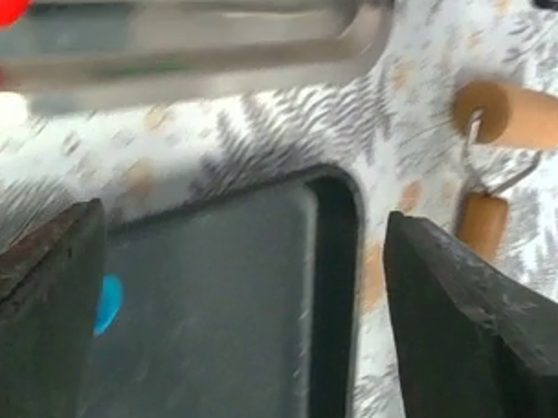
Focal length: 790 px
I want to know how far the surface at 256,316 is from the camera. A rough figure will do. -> Measured from the camera, the surface at 256,316 is 41 centimetres away.
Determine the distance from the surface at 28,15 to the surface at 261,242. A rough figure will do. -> The distance from the surface at 28,15 to the surface at 261,242 is 17 centimetres.
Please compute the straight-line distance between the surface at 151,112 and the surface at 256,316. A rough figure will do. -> The segment joining the surface at 151,112 and the surface at 256,316 has a length of 13 centimetres.
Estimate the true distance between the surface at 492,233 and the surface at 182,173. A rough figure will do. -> A string stretched from the surface at 492,233 to the surface at 182,173 would measure 26 centimetres.
